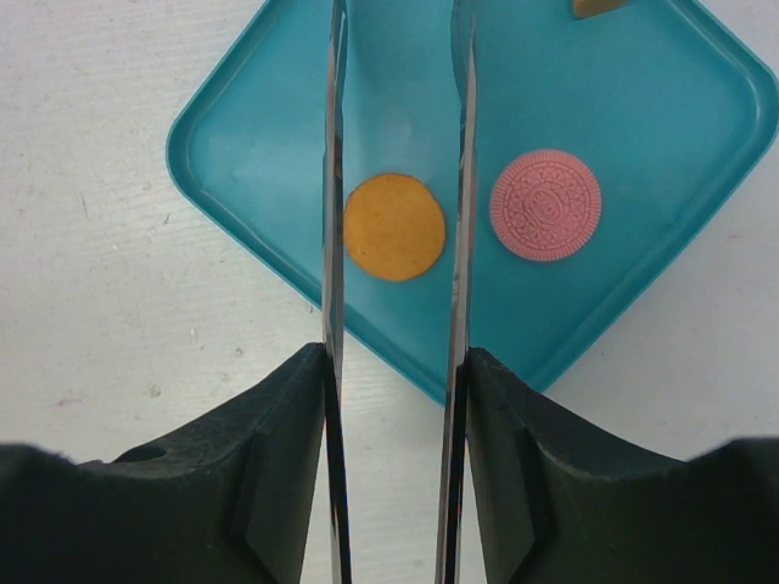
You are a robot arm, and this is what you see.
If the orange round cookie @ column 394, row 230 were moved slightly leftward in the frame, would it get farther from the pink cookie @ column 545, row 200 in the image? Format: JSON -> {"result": "yes"}
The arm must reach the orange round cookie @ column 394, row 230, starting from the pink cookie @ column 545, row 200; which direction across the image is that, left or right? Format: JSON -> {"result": "left"}
